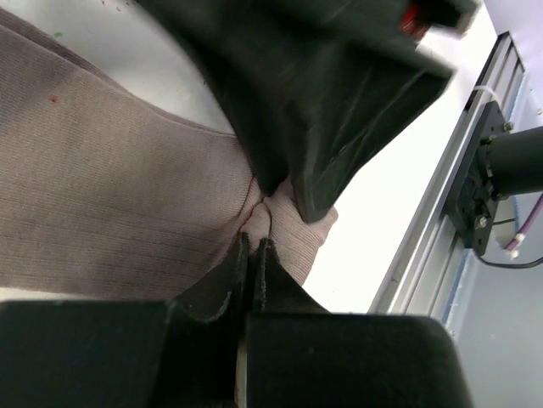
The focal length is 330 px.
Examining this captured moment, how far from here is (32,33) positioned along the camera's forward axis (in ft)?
0.389

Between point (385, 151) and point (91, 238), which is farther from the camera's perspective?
point (385, 151)

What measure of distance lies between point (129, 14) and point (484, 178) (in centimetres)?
34.0

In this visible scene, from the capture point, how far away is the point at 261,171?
0.501 ft

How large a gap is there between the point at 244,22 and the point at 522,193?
370 mm

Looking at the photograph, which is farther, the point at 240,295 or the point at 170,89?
the point at 170,89

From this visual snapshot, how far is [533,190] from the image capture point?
318 millimetres

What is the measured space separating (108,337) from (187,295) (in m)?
0.052

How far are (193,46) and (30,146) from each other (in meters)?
0.069

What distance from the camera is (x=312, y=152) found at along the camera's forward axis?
10.3 cm

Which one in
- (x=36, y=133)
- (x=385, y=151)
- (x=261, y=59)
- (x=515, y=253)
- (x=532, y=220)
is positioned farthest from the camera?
(x=532, y=220)

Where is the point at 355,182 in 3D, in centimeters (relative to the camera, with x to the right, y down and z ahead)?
(5.8, -1.6, 22.9)

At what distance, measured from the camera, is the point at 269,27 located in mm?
65

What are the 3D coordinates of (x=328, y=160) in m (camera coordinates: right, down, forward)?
(0.021, -0.016, 0.117)

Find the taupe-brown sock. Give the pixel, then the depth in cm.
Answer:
(110, 195), 12.9 cm

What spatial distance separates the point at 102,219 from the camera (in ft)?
0.416

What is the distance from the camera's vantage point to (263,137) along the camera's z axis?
0.463ft

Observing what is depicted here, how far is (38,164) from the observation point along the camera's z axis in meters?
0.116
